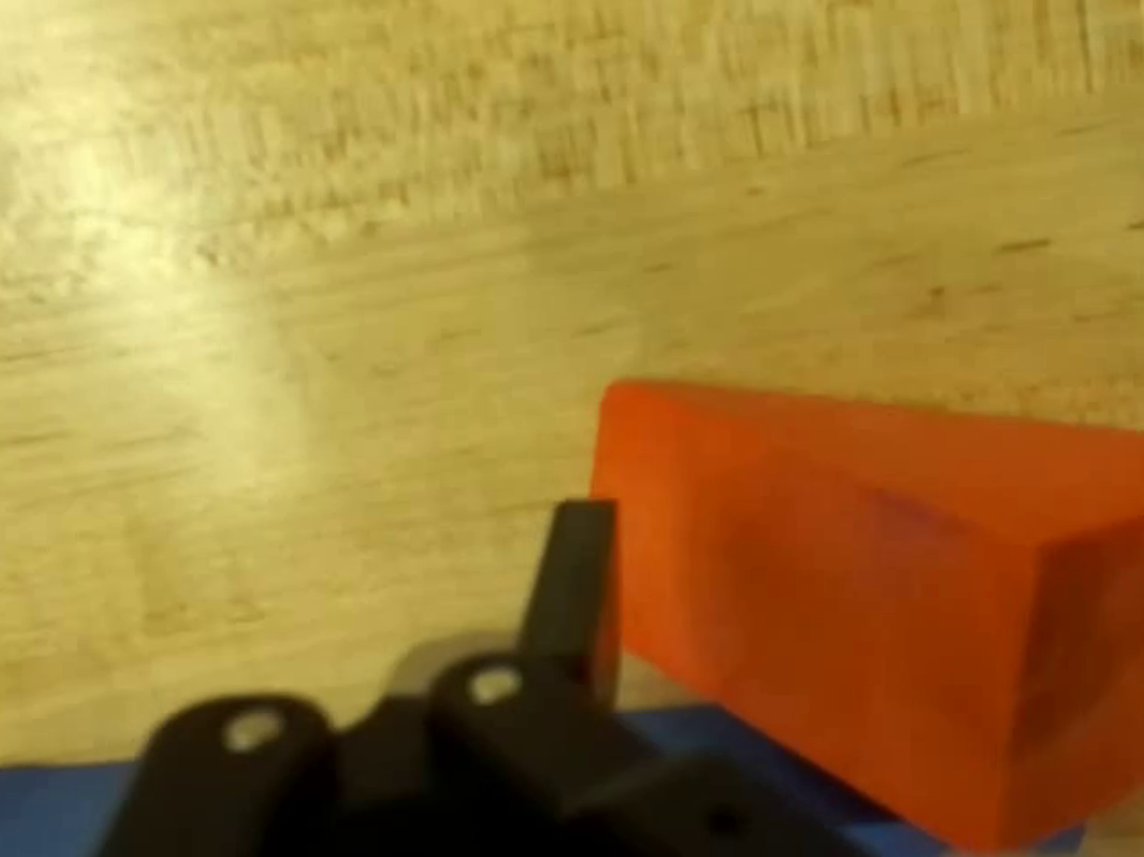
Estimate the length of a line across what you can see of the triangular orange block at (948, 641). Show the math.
True size ≈ 5.6 cm
Opposite edges: (930, 834), (971, 416)
Size in the image = sqrt((971 - 930)^2 + (834 - 416)^2) = 420 px
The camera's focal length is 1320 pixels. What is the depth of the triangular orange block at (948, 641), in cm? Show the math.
Depth = focal length * true size / size in the image = 1320 * 5.6 / 420 = 17.6 cm
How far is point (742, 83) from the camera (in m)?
0.179
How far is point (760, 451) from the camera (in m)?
0.168
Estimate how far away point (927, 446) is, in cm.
17.3
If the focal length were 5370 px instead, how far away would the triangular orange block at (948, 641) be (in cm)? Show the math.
Depth = focal length * true size / size in the image = 5370 * 5.6 / 420 = 71.6 cm
